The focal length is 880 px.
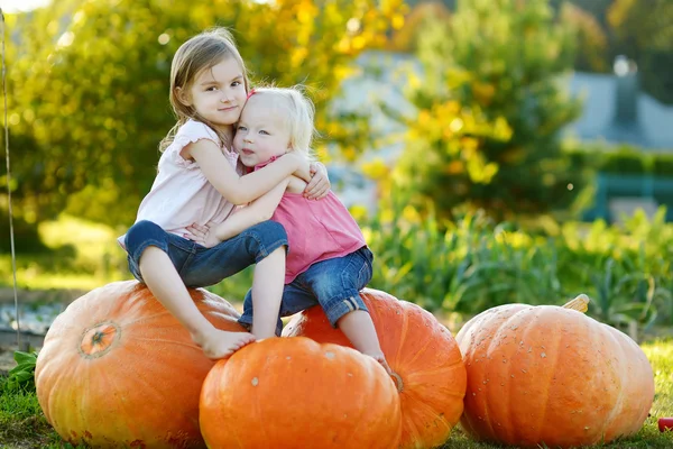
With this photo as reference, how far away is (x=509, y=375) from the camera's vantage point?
2.93 metres

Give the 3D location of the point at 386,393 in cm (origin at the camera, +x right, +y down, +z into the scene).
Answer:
(14, 49, 253)

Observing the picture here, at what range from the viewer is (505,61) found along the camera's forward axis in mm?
10852

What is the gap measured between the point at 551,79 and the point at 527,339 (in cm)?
881

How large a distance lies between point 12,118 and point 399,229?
3.88 m

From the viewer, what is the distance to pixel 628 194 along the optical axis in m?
21.2

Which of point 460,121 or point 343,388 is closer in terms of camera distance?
point 343,388

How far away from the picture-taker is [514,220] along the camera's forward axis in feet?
35.8

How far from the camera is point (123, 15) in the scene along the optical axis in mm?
8086

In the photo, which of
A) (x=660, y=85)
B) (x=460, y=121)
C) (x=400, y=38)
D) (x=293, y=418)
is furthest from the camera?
(x=660, y=85)

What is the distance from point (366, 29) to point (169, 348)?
632cm

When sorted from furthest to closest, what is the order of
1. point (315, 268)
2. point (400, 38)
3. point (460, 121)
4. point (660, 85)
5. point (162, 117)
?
point (660, 85) > point (400, 38) > point (460, 121) > point (162, 117) > point (315, 268)

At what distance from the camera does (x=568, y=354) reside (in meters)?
2.91

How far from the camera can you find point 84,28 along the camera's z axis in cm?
813

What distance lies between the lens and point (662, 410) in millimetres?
3514

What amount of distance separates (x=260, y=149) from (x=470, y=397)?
1.14 m

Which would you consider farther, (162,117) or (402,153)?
(402,153)

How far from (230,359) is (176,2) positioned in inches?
239

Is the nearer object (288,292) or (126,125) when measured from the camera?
(288,292)

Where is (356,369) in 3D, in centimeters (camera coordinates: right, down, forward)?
(6, 42, 252)

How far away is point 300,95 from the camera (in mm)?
3258

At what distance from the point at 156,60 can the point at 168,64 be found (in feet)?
0.40

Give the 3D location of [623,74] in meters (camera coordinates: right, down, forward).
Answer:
(12.68, -6.62, 38.91)
